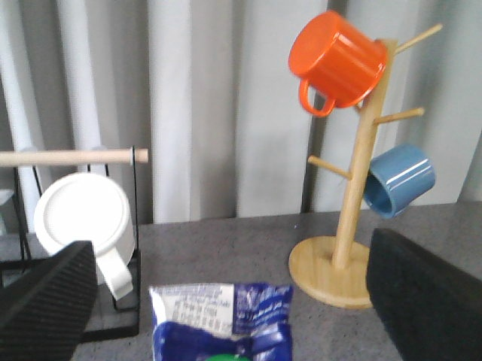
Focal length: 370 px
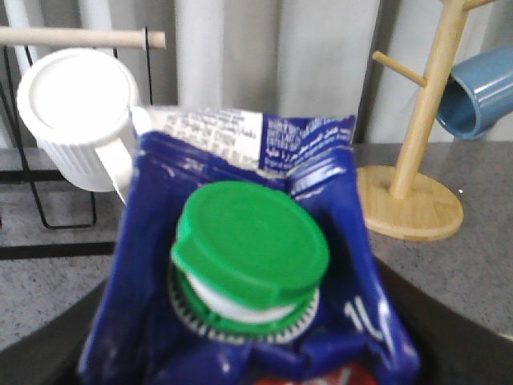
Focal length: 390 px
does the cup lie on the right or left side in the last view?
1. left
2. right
1
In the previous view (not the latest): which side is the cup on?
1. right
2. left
1
